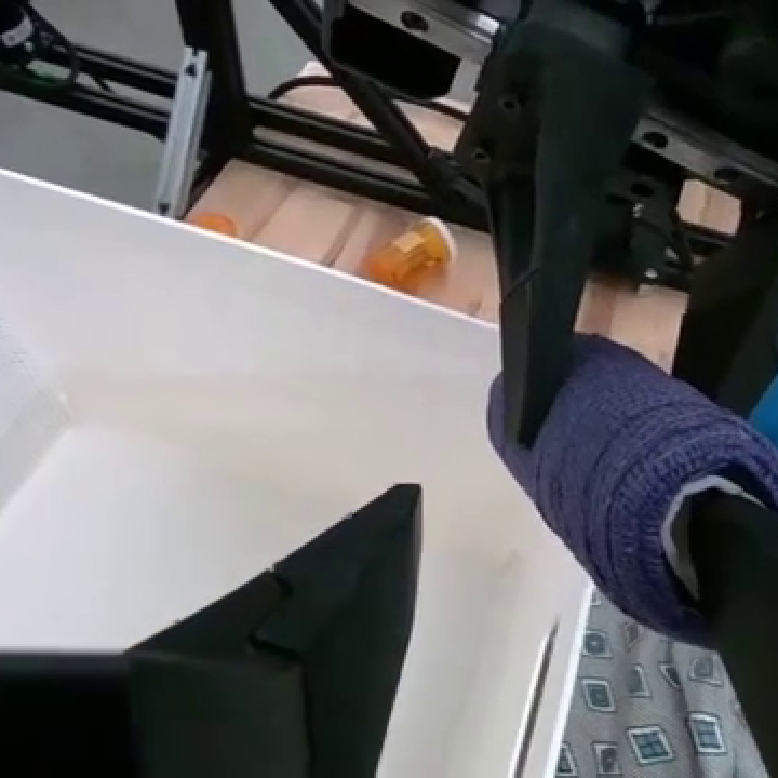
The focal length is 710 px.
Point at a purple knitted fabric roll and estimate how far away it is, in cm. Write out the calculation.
Position in the image: (636, 435)
Edges: (565, 539), (723, 411)
Size in pixels = √((723 - 565)² + (539 - 411)²) = 203 px
Actual size ≈ 3.7 cm
Depth = focal length × actual size / size in pixels = 710 × 3.7 / 203 = 12.9 cm
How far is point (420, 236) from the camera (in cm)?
61.3
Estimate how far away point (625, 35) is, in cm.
14.6
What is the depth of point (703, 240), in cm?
68.5
